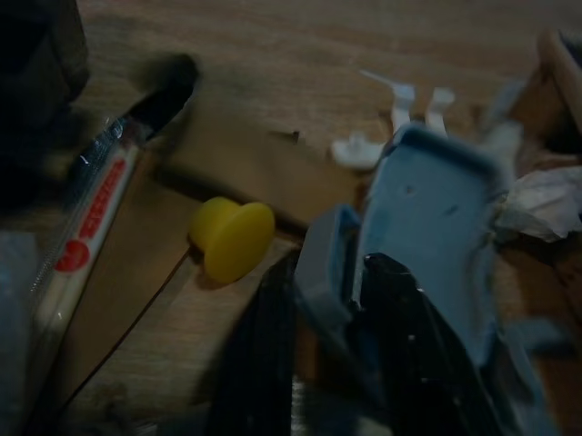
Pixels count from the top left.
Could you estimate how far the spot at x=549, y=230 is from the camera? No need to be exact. 0.15 m.
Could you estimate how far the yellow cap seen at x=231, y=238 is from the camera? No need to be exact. 0.12 m.
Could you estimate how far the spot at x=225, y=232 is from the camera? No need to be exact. 0.12 m.
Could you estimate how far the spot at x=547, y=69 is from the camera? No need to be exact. 0.17 m.
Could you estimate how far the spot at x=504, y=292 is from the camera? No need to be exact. 0.15 m.
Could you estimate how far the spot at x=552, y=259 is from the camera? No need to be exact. 0.17 m.
